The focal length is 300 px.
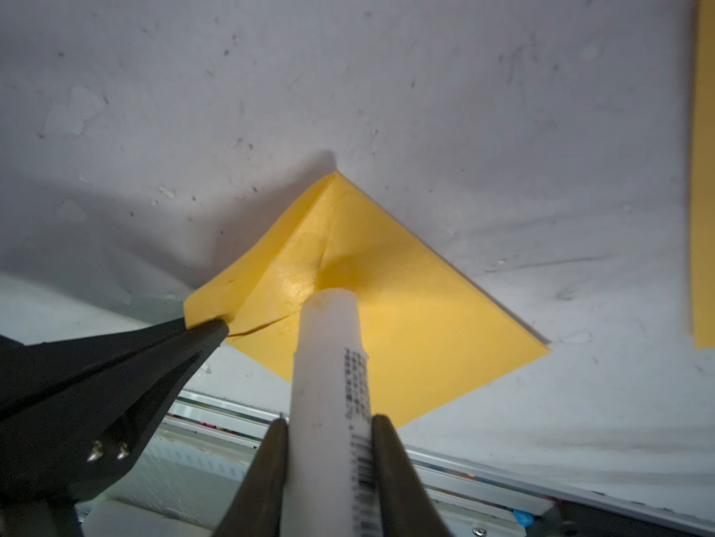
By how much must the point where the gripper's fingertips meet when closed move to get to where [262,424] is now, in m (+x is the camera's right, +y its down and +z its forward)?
(-0.062, 0.059, 0.123)

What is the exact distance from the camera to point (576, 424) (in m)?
0.162

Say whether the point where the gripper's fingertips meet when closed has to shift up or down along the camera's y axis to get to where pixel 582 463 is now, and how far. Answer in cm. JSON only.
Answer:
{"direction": "down", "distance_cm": 5.0}

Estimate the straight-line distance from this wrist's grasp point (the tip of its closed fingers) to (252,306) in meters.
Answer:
0.067

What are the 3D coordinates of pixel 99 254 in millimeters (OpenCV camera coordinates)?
(-131, -7, 140)

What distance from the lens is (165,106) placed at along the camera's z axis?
0.095m

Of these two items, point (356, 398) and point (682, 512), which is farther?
point (682, 512)

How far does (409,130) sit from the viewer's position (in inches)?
3.64

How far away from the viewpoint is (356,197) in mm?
105

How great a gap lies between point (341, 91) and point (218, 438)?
0.267 meters

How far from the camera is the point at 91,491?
11.4cm

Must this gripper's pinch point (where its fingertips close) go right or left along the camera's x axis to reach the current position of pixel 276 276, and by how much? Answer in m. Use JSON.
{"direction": "left", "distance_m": 0.026}

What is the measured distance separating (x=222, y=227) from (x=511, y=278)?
0.115 m

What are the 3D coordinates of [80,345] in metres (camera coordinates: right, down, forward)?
(-0.104, 0.027, 0.103)

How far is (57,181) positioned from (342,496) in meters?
0.160

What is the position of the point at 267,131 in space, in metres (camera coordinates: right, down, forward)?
(-0.030, -0.042, 0.097)

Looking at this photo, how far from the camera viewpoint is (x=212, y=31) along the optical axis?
0.270 feet

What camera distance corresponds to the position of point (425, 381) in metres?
0.157

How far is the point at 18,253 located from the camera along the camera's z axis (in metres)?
0.148

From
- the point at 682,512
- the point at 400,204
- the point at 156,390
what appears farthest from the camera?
the point at 682,512

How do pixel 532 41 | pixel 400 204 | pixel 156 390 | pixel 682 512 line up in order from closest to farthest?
pixel 532 41
pixel 400 204
pixel 156 390
pixel 682 512

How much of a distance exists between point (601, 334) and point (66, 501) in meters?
0.210

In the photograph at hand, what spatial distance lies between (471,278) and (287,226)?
0.239ft

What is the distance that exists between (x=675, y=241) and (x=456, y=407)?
4.33 inches

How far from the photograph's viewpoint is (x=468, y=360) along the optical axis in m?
0.144

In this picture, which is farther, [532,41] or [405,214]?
[405,214]

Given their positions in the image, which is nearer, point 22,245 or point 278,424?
point 278,424
